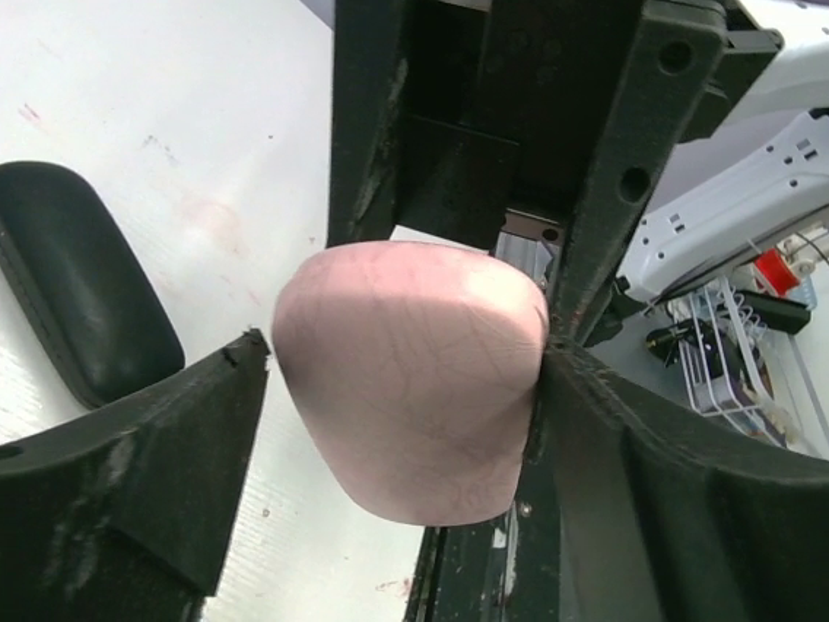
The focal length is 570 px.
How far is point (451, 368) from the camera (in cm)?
12.1
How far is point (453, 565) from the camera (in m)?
0.419
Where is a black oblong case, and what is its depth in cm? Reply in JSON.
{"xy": [85, 294], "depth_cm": 30.8}
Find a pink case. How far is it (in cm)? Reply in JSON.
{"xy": [410, 343], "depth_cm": 11.7}
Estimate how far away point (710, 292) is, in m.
0.881
